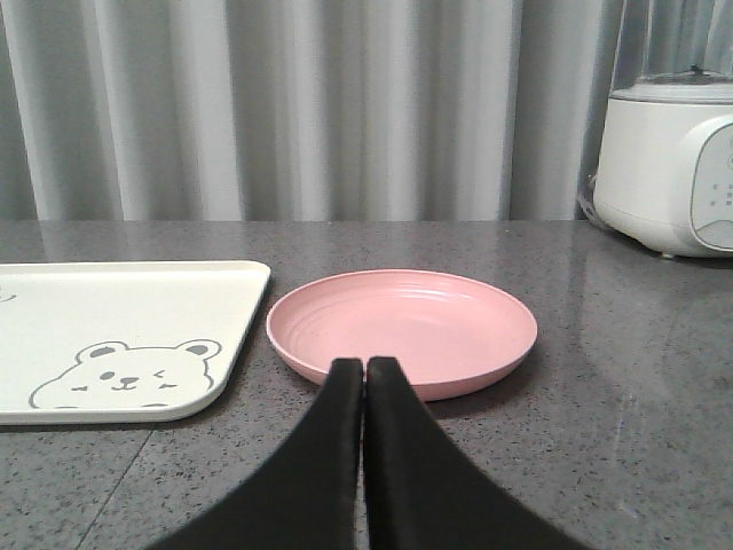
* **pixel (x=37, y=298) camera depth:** 20.7 inches
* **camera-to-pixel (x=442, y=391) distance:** 13.5 inches
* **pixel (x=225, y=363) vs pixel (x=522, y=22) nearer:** pixel (x=225, y=363)
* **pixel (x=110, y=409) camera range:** 13.5 inches
